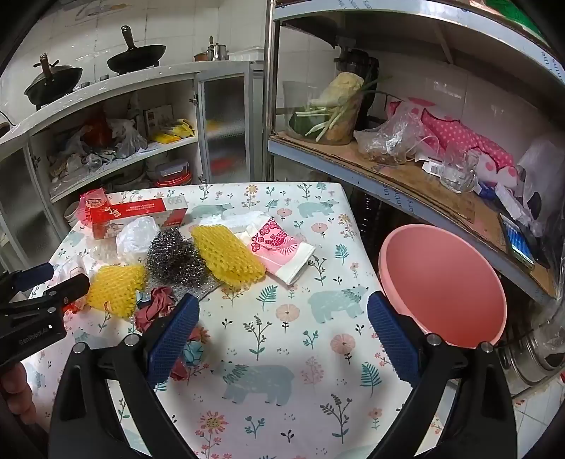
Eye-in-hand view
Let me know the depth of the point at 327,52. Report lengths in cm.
66.4 cm
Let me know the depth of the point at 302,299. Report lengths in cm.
21.5 cm
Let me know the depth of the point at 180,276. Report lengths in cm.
20.2 cm
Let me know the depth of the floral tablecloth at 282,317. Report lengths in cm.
19.8 cm
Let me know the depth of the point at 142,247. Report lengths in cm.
20.1 cm
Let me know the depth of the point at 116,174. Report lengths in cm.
98.3 cm
